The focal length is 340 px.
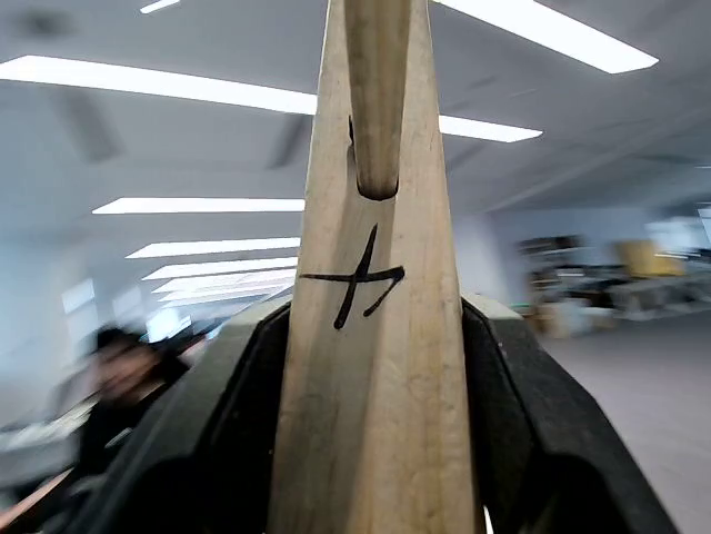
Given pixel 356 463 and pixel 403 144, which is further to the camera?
pixel 403 144

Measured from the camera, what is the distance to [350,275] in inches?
3.15

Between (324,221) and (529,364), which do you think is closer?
(529,364)

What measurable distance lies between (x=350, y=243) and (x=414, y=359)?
0.032 meters

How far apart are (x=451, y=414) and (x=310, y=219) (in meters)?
0.056

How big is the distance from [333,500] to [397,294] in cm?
4.3

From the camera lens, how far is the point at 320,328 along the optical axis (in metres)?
0.076

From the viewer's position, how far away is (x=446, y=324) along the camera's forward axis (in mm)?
74

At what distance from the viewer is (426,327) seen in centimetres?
7.4

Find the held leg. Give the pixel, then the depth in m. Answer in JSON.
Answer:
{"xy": [373, 289], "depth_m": 0.078}

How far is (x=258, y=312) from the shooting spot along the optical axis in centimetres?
8.1

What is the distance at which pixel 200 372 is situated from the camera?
62mm

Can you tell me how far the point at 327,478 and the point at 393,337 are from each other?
0.031 m

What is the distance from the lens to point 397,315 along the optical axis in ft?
0.246

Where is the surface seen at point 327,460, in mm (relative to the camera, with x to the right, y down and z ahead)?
(-8, 35, 67)

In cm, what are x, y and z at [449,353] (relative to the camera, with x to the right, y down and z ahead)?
(1.7, 1.5, 7.2)

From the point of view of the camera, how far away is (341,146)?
9.4cm
